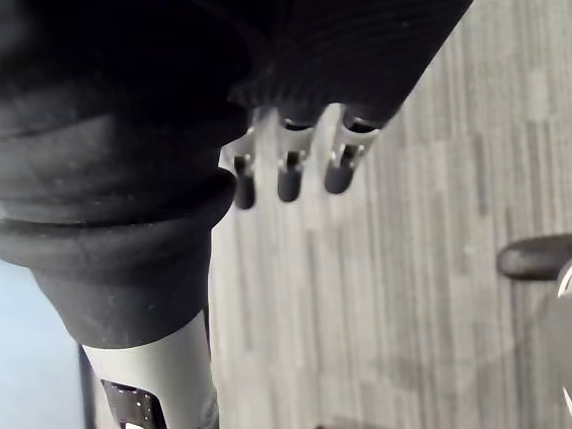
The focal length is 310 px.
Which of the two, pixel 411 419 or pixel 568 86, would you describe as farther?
pixel 411 419

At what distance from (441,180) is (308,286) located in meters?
0.342

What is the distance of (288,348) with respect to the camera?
723mm

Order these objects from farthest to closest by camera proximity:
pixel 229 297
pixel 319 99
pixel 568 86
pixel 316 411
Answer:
pixel 229 297
pixel 316 411
pixel 568 86
pixel 319 99

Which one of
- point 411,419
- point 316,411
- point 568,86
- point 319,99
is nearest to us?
point 319,99

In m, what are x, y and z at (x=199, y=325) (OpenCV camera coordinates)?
(-0.021, 0.027, 0.073)

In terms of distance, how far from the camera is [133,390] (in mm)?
66

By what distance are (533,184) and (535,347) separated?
0.255 metres

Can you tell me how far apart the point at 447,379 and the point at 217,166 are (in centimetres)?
65.3

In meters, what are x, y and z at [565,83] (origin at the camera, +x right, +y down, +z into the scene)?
(0.411, -0.192, 0.491)

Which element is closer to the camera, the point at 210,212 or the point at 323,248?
the point at 210,212

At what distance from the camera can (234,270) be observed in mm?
814

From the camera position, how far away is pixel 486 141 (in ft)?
1.769

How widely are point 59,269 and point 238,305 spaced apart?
2.612ft

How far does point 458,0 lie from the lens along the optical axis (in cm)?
6.5

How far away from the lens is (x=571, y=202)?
1.578 feet

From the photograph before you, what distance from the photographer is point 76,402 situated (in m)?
1.165

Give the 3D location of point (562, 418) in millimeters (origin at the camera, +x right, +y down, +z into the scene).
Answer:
(428, 316, 473)

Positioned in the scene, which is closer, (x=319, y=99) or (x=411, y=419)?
(x=319, y=99)

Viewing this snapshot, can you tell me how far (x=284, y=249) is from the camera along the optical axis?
734 millimetres

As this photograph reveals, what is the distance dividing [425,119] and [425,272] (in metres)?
0.277

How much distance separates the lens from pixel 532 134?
509mm

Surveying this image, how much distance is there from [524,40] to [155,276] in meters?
0.668
